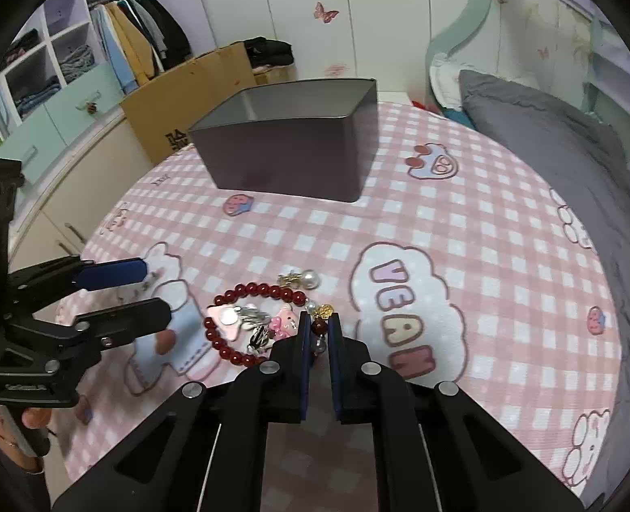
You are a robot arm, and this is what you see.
Q1. What's the 3D distance the surface at x=337, y=218 to the surface at x=373, y=98? [inches] Just the number.
A1. 4.1

Q2. Locate a pink checked tablecloth and estimate the distance from the camera (inches). If something is missing from the image, reply "null".
A2. x=460, y=220, 6.0 in

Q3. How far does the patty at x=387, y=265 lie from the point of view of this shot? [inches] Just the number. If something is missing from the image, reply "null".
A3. null

